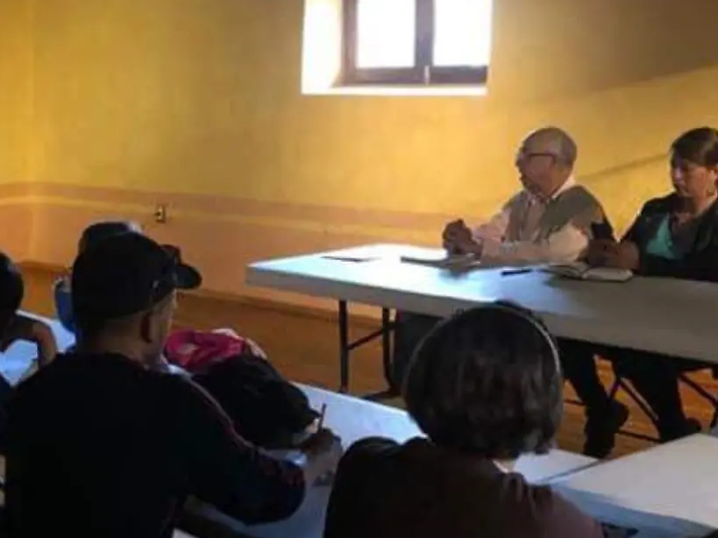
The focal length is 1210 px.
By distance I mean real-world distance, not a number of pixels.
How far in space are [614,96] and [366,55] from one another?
160 centimetres

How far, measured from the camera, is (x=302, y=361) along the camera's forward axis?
5610mm

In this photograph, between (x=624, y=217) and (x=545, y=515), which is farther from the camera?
(x=624, y=217)

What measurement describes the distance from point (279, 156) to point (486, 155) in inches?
54.4

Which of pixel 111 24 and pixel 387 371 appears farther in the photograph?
pixel 111 24

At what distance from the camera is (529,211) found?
431 centimetres

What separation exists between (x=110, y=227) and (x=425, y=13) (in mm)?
4447

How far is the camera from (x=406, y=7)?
21.2 feet

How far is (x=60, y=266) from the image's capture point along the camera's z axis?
8105 mm

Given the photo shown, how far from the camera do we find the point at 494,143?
5957mm

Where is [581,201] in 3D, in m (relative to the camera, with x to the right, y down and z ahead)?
(0.75, -0.23, 4.20)

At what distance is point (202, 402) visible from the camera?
1.65 meters

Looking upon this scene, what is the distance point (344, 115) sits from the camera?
653 centimetres

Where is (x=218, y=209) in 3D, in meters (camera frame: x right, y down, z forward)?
(-0.84, -0.35, 7.17)

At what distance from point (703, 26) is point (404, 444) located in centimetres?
434

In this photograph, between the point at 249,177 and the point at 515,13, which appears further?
the point at 249,177

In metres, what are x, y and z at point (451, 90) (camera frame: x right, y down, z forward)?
(0.46, -0.89, 6.15)

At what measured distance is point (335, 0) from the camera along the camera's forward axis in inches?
262

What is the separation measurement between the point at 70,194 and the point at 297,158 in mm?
1998

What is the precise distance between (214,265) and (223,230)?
239mm

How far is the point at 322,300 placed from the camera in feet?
22.2

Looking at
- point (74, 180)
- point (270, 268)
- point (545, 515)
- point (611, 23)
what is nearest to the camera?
point (545, 515)

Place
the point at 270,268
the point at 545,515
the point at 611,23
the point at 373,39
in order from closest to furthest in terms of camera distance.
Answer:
1. the point at 545,515
2. the point at 270,268
3. the point at 611,23
4. the point at 373,39
